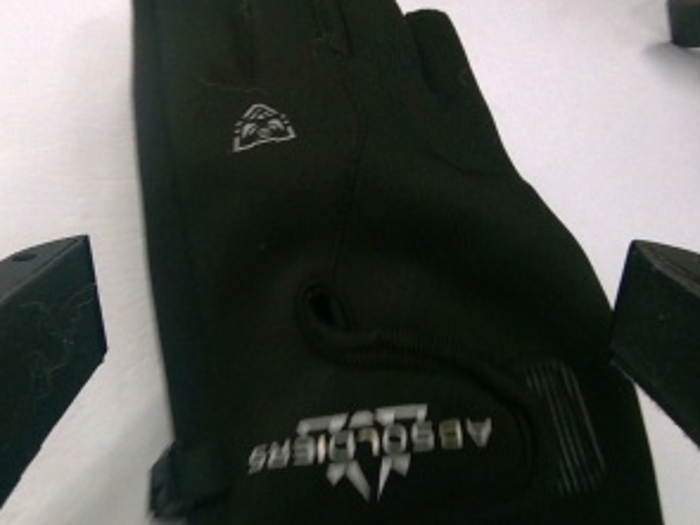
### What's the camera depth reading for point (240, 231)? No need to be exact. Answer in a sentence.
The camera is 13 centimetres from point (240, 231).

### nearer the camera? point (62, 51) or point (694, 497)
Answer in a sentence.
The nearer one is point (694, 497).

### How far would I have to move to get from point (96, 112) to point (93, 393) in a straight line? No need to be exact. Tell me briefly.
Approximately 9 centimetres.

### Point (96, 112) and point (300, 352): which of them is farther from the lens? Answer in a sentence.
It would be point (96, 112).

